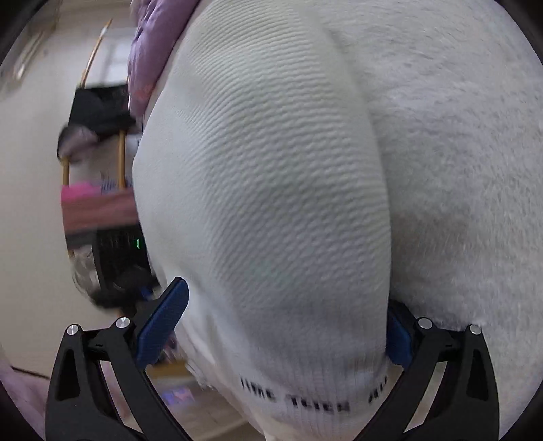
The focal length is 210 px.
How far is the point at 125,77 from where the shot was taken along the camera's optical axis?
4.549ft

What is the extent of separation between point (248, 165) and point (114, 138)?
175.3cm

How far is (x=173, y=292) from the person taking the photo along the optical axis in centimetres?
9.4

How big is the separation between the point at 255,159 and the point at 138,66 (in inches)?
23.50

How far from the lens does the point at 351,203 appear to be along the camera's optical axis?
0.056m

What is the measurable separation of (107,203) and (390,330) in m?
1.562

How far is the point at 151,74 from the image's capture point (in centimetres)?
39.8

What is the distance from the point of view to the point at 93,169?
1.223 metres

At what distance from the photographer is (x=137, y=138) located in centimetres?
142.0

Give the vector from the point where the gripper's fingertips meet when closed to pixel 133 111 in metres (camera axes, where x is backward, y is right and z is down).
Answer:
(-0.437, -0.503, -0.440)

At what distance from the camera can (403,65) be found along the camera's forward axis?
45 millimetres

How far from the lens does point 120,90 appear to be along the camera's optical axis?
1124 mm

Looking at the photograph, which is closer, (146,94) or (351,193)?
(351,193)

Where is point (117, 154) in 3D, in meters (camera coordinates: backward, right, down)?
(-1.277, -1.211, -0.538)

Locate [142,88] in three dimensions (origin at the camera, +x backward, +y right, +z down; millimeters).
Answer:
(-452, -388, -401)

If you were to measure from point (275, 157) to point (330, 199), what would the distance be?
20mm

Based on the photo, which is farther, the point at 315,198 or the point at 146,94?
the point at 146,94

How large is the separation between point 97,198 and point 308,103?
1549 millimetres

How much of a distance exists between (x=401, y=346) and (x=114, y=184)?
5.750ft

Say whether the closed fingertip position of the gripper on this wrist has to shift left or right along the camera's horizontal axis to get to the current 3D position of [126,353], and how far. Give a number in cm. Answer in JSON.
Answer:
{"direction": "left", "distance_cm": 4.9}

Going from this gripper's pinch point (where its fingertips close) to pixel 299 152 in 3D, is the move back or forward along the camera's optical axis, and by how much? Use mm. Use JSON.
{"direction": "back", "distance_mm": 73}

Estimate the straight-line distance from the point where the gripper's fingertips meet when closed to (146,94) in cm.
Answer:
67.9

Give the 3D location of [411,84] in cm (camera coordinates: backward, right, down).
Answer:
(-4.5, 4.4, -4.4)

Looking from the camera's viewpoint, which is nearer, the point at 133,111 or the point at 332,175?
the point at 332,175

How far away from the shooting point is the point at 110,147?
4.129 ft
